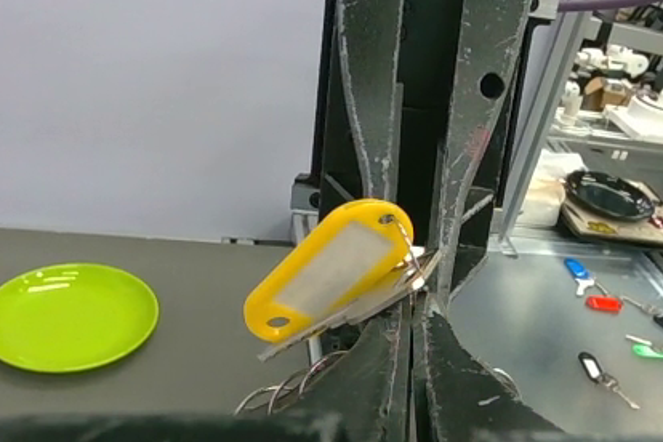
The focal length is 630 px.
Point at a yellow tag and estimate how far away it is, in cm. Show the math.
Pixel: (359, 242)
Edge pixels: (301, 243), (352, 298)
Span in pixels = sqrt((352 - 301)^2 + (298 - 243)^2) = 75 px
Physical span: about 1.9 cm
Distance from the camera = focal length * physical span / span in pixels = 630 * 1.9 / 75 = 16.0 cm
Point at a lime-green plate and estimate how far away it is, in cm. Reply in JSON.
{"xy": [77, 316], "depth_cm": 59.5}
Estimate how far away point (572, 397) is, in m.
0.664
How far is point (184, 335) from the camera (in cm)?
61.5
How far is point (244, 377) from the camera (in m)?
0.589
